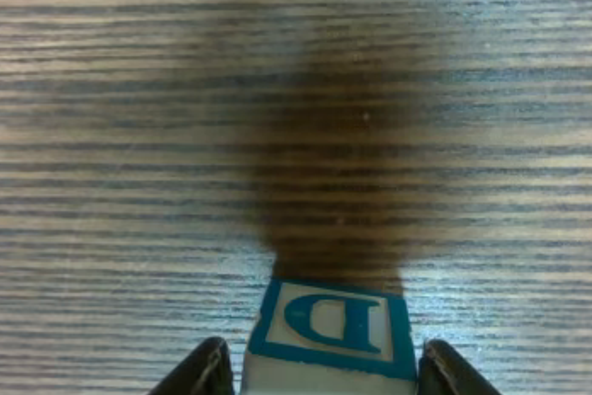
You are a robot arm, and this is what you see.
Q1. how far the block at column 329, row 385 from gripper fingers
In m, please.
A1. 0.006 metres

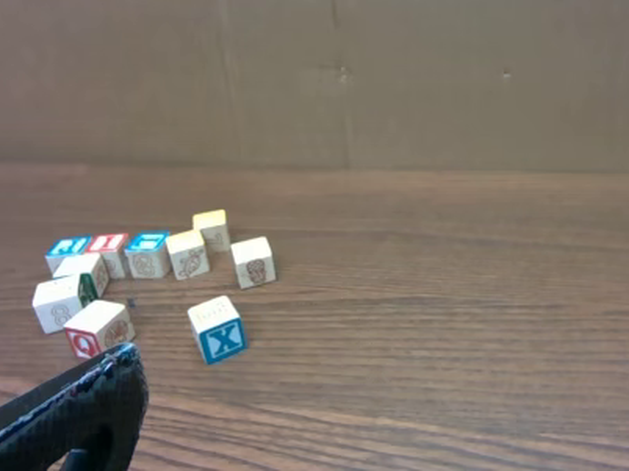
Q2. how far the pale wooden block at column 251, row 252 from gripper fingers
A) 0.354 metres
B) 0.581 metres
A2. A

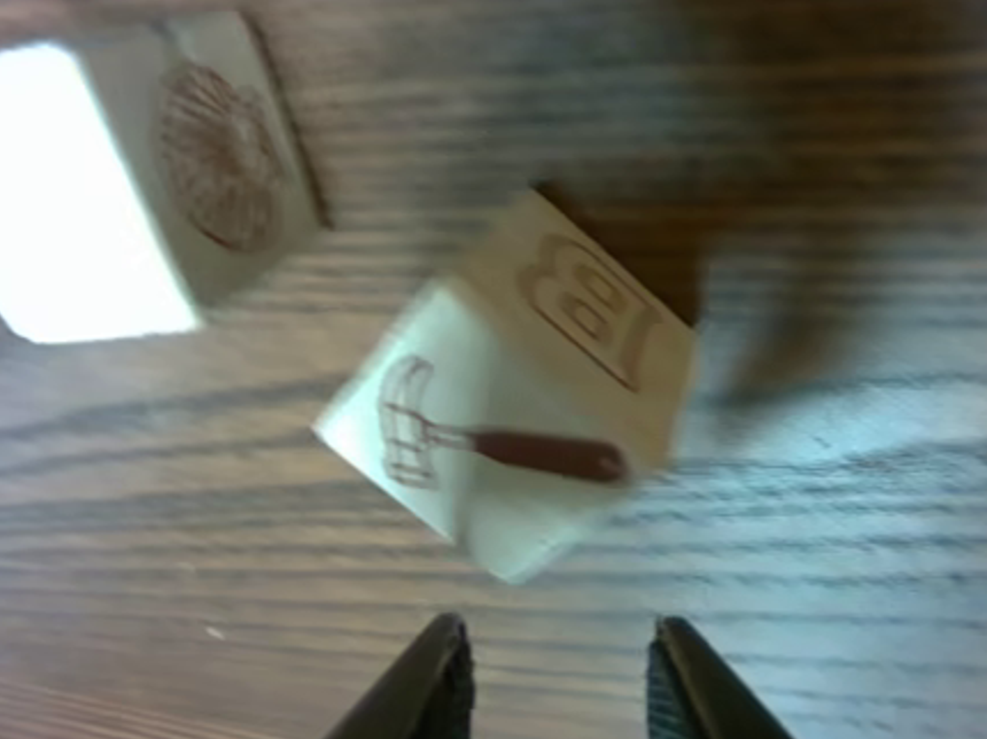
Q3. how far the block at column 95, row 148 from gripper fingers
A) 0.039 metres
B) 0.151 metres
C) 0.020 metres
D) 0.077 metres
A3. D

